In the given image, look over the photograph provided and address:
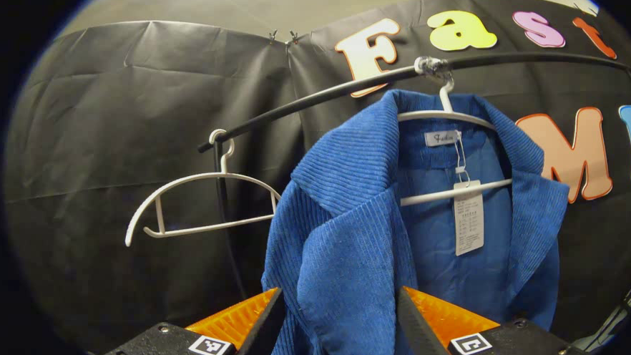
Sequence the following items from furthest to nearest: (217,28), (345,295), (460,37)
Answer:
(217,28) → (460,37) → (345,295)

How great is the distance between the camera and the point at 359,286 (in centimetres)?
11.9

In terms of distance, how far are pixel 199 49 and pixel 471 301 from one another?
956 millimetres

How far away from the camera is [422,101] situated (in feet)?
0.638

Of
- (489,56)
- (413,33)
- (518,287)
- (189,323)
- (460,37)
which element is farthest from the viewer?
(413,33)

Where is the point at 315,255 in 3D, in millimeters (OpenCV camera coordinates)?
(0, 53, 131)

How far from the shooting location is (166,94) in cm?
47.8

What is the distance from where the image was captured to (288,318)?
14.1 centimetres

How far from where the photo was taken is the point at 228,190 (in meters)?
0.566

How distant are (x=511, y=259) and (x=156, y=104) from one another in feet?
2.497

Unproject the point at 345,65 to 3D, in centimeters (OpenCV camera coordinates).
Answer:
(10.0, -46.5, 73.8)

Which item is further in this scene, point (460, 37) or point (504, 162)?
point (460, 37)

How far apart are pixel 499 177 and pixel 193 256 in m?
0.593

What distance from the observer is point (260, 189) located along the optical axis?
0.645 metres

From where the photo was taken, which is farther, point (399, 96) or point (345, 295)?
point (399, 96)

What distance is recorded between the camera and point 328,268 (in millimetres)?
126

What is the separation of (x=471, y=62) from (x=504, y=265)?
275 millimetres

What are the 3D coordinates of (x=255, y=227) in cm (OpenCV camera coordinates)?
(-17.0, 15.7, 60.6)

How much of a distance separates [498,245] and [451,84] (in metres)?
0.218

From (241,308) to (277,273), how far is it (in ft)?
0.150

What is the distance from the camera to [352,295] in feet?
0.390

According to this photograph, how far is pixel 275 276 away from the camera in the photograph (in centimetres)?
14.9

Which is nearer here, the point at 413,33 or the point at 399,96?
the point at 399,96
